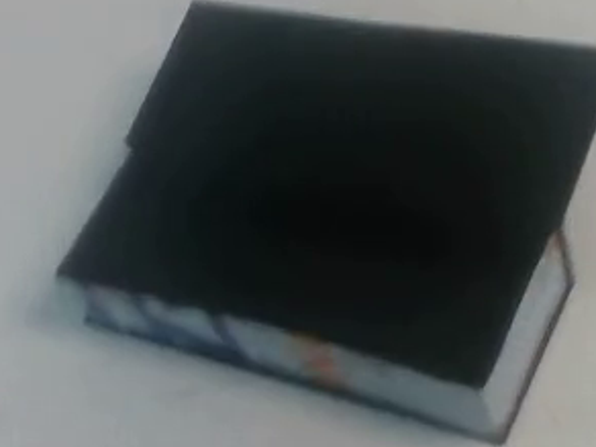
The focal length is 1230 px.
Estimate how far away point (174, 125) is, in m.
0.454
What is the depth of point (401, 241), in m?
0.394
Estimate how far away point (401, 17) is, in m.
0.509
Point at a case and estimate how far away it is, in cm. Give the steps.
Position in the image: (358, 207)
Endpoints: (285, 377), (390, 26)
Size in the image = √((390 − 285)² + (377 − 26)²) = 366 px
Real size ≈ 13.0 cm
Distance = focal length × real size ÷ size in the image = 1230 × 13.0 ÷ 366 = 43.7 cm
